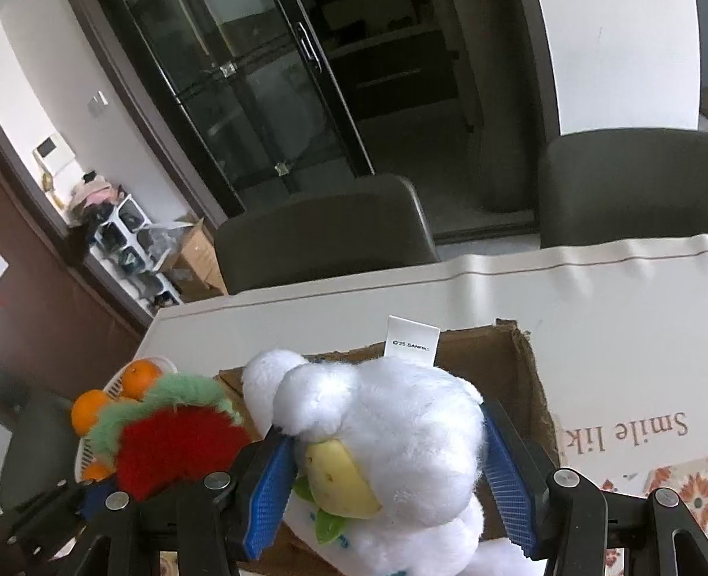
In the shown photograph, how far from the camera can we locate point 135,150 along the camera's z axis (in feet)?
4.530

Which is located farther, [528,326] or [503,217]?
[503,217]

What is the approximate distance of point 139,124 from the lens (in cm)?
126.3

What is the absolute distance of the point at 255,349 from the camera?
511 millimetres

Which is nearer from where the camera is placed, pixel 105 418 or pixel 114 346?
pixel 105 418

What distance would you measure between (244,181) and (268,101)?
0.427 m

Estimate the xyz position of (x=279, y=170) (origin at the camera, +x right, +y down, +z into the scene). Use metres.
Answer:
(-0.331, -0.512, 1.502)

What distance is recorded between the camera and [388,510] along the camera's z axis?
0.273ft

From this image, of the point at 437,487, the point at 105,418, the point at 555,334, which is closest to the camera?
the point at 437,487

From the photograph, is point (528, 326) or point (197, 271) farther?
point (197, 271)

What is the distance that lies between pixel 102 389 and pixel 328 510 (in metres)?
2.126

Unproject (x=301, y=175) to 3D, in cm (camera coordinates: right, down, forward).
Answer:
(-23.2, -48.8, 150.9)

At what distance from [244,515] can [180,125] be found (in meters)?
1.691

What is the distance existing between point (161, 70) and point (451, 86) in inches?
89.50

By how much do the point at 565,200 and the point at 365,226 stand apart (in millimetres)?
282

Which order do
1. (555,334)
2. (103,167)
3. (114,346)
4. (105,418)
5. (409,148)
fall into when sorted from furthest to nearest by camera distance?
1. (409,148)
2. (114,346)
3. (103,167)
4. (555,334)
5. (105,418)

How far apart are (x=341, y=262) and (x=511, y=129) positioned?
3.803ft

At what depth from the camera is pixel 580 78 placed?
85.0 centimetres

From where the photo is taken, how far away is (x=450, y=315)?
0.417m

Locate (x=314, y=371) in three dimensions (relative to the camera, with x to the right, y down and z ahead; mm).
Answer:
(-11, 23, 99)

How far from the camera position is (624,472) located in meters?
0.217

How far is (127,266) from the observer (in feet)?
5.378

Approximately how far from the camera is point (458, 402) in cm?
9.2
